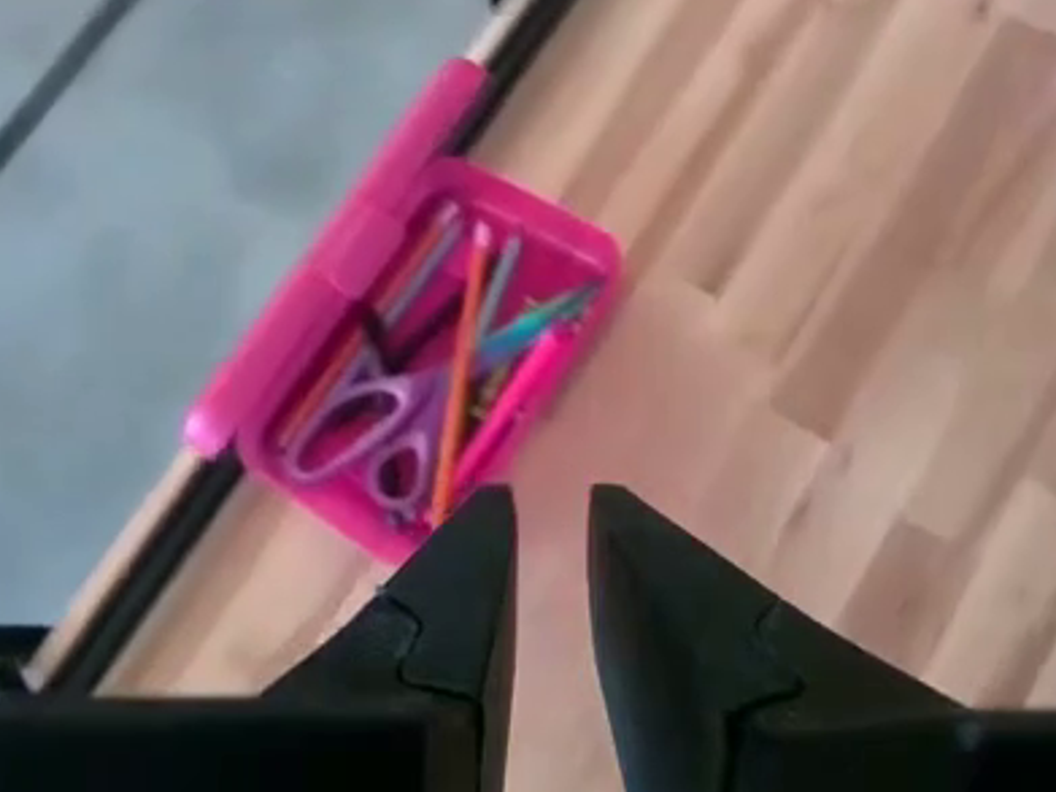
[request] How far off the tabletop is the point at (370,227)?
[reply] Measured up from the tabletop, the point at (370,227) is at 159 mm.
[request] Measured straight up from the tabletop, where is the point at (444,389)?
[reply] The point at (444,389) is 15 mm above the tabletop.
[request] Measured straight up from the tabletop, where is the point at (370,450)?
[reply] The point at (370,450) is 17 mm above the tabletop.
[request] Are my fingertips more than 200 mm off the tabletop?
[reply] yes
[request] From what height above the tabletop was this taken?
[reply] The camera is 478 mm above the tabletop.
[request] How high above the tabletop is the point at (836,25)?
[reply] Relative to the tabletop, the height of the point at (836,25) is 0 mm.
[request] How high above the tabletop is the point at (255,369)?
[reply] The point at (255,369) is 155 mm above the tabletop.
